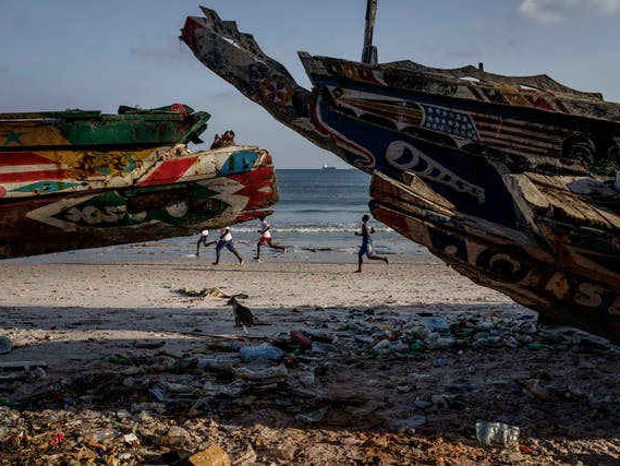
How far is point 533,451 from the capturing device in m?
4.10

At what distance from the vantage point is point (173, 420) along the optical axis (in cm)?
445

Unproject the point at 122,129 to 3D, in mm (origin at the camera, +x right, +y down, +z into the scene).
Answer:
(-1469, -811, 4857)

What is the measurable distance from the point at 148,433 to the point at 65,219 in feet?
5.93

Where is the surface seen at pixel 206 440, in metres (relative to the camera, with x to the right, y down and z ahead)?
(-0.69, 1.39, 4.16)

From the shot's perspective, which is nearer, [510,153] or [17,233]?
[17,233]

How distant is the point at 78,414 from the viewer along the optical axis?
177 inches

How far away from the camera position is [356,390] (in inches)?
205

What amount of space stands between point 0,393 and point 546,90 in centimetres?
623

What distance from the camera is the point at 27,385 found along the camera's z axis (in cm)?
510

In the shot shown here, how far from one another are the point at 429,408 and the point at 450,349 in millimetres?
1903

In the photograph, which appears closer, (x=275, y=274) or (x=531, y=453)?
(x=531, y=453)

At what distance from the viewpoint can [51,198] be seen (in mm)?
4775

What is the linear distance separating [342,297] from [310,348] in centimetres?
445

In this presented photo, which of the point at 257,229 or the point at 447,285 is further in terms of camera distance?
the point at 257,229

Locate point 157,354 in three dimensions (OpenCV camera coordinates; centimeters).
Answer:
(-153, 121, 620)

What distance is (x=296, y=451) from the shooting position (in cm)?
402

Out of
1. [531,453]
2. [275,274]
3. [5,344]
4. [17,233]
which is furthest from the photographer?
[275,274]

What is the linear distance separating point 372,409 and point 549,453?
1293 millimetres

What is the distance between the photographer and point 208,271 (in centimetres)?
1558

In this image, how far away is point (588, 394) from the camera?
199 inches

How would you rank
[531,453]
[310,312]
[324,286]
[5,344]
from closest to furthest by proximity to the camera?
1. [531,453]
2. [5,344]
3. [310,312]
4. [324,286]

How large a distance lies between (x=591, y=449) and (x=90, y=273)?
519 inches
